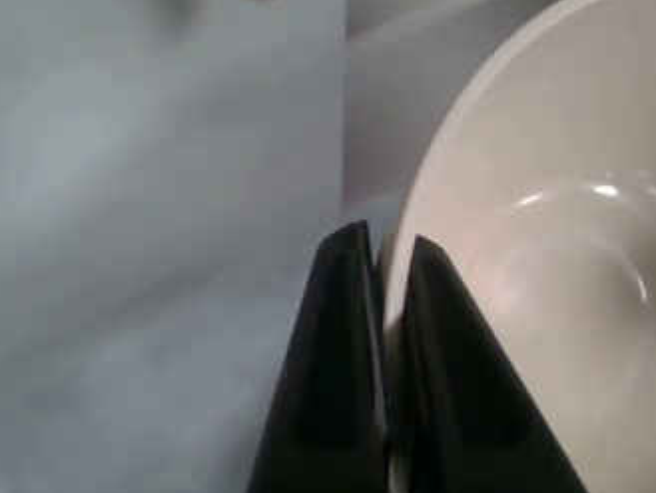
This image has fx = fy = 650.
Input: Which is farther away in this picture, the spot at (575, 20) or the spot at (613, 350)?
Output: the spot at (613, 350)
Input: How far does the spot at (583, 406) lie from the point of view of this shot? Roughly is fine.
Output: 17 cm
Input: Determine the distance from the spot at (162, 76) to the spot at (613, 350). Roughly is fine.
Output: 17 cm
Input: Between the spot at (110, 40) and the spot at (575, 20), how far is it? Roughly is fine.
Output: 14 cm
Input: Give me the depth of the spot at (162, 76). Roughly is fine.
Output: 23 cm
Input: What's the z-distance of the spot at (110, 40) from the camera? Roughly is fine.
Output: 20 cm
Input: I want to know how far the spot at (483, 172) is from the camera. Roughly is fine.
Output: 16 cm
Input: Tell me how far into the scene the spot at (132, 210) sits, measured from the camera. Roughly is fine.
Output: 33 cm
